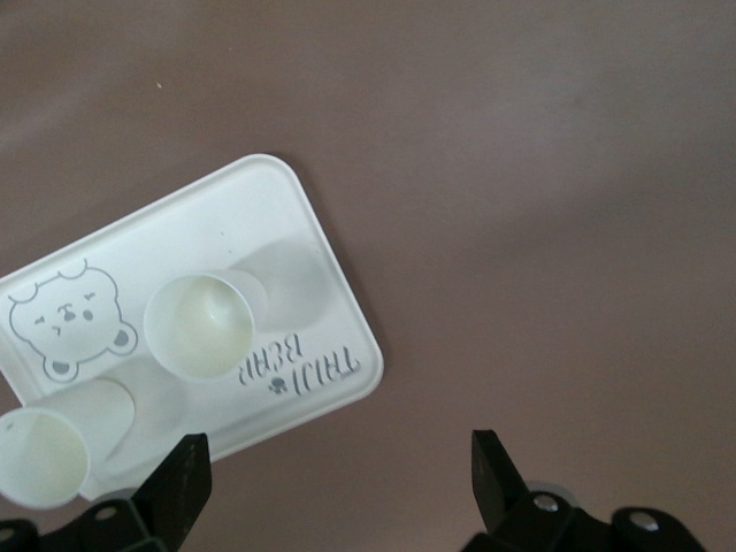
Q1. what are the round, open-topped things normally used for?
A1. holding drinks

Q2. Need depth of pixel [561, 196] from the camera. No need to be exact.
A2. 363mm.

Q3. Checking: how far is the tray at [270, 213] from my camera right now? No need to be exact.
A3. 367mm.

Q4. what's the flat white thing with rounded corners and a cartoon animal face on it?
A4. it's a white tray.

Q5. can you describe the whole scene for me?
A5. a white tray with a cartoon bear face and some lettering sits on a plain brown surface, partly cut off at the left. two white cups are on or over it, and the black gripper fingers show at the bottom of the photo.

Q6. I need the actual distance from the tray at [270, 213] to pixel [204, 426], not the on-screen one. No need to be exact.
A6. 201mm.

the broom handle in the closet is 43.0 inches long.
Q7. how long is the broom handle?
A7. 43.0 inches

